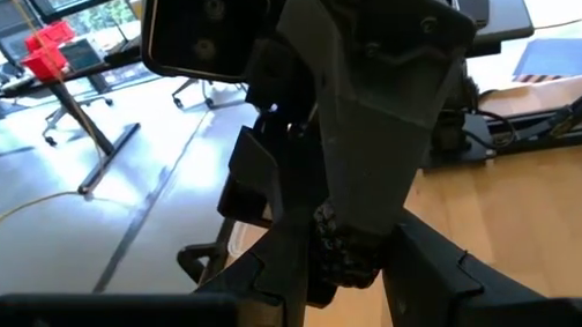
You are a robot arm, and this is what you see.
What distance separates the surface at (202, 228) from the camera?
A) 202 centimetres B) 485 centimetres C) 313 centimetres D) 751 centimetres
A
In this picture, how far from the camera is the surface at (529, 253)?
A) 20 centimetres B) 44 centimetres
B
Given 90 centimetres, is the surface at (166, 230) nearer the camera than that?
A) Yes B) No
B
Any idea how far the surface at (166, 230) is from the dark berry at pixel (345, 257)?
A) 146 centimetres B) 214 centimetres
B
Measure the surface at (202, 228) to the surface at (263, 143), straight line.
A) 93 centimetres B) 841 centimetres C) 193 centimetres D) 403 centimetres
C
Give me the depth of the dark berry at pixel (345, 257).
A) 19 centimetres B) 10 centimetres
B
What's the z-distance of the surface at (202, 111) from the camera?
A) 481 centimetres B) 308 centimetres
B
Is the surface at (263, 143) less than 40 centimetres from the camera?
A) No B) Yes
B
